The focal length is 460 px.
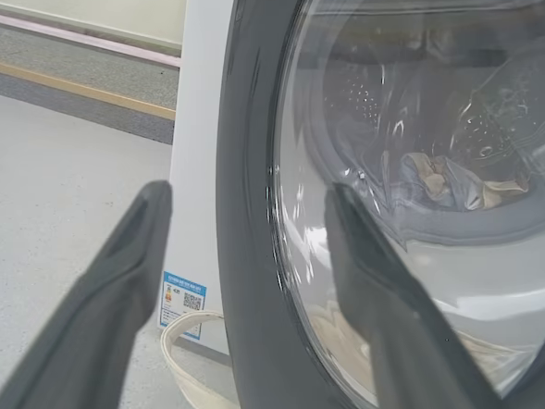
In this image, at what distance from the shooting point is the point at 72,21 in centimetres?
154.1

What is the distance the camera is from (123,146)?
4.057 feet

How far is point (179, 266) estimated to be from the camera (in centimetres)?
64.0

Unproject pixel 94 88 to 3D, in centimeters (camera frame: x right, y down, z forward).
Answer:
(-53.0, -34.3, 131.2)

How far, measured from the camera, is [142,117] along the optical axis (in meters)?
1.32

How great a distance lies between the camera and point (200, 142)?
20.70 inches

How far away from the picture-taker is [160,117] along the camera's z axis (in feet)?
4.21

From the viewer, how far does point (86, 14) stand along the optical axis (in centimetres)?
150.9

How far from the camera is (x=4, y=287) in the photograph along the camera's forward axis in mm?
770

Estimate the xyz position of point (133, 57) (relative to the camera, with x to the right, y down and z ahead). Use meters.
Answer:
(-0.483, -0.506, 1.521)

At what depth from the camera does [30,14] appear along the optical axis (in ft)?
5.14
